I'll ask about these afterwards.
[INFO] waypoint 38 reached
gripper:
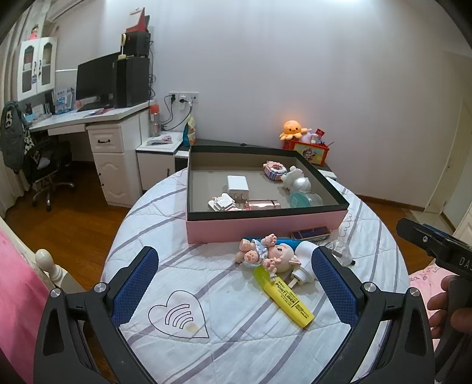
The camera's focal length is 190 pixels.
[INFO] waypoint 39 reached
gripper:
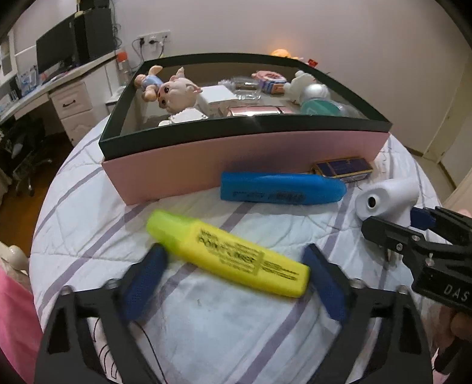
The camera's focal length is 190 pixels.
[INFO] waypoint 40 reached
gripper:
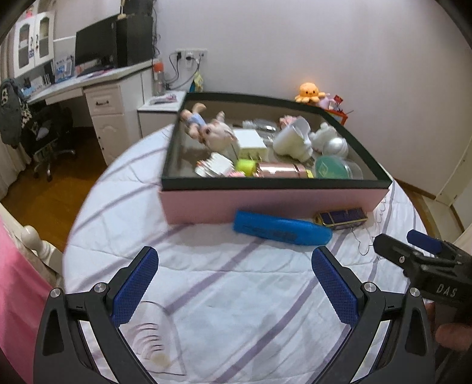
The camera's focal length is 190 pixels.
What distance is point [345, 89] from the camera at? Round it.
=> 109 cm.
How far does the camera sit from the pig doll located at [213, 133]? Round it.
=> 21 cm.
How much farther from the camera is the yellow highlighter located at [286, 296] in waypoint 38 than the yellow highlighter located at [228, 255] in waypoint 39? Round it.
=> 10 cm.
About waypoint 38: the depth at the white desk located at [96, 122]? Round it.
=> 88 cm.
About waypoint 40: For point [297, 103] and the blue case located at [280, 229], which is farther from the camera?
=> Point [297, 103].
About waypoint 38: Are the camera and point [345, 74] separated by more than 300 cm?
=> No.
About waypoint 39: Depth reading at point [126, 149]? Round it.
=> 9 cm.
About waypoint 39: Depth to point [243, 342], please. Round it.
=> 8 cm.
